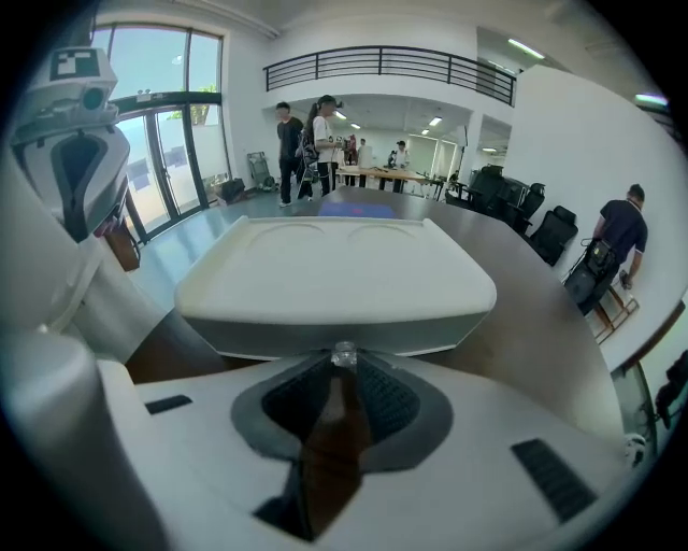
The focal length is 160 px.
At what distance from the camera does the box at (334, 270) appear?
12.6 cm
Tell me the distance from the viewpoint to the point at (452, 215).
49.7 cm
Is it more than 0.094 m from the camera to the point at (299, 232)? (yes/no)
yes
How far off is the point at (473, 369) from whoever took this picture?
12.4 cm
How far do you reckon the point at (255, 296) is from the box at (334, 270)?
6.1 cm
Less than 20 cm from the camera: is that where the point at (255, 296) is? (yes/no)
yes
